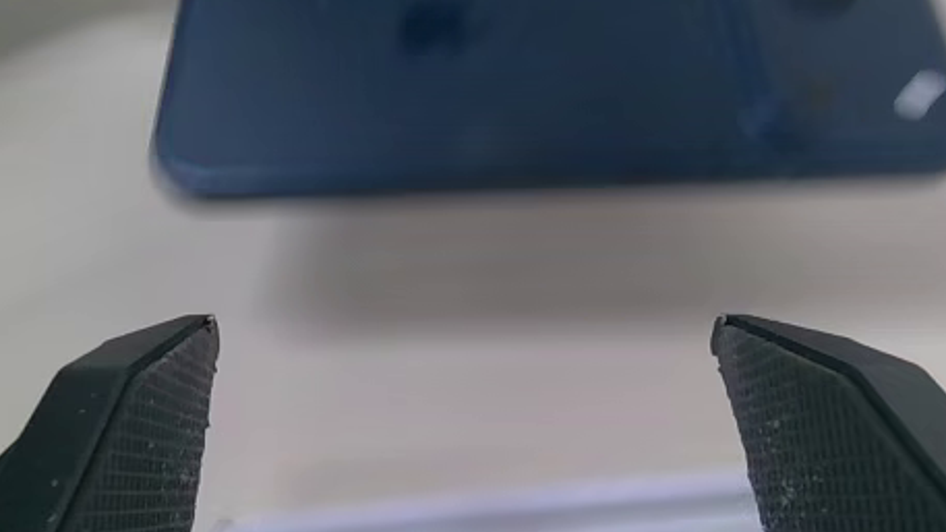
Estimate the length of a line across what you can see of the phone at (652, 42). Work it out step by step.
True span ≈ 16.2 cm
Opposite edges: (171, 61), (942, 31)
Span in pixels = √((942 - 171)² + (61 - 31)²) = 772 px
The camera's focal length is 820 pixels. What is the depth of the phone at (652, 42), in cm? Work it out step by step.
Distance from the camera = focal length × true span / span in pixels = 820 × 16.2 / 772 = 17.2 cm
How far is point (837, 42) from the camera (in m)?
0.167
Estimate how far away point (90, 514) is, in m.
0.063
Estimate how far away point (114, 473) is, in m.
0.068
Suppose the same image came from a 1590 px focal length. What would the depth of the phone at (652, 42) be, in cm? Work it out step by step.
Distance from the camera = focal length × true span / span in pixels = 1590 × 16.2 / 772 = 33.4 cm
